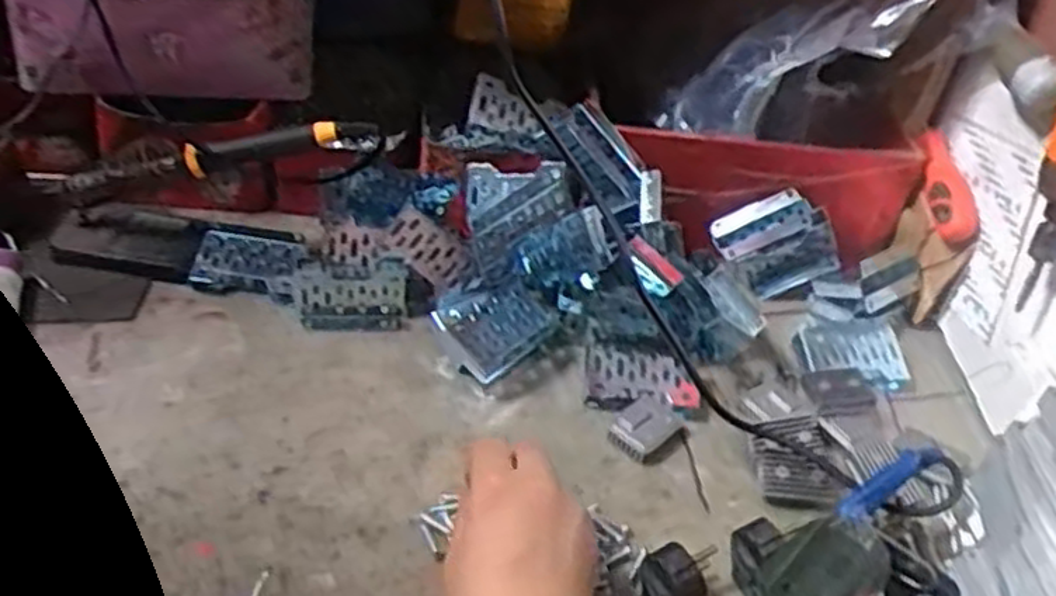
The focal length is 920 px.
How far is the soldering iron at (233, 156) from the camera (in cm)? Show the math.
Opposite edges: (48, 183), (380, 131)
Actual span across the view: about 22.8 cm
Span in the image = sqrt((380 - 48)^2 + (183 - 131)^2) = 336 px
Depth = focal length * actual span / span in the image = 920 * 22.8 / 336 = 62.4 cm
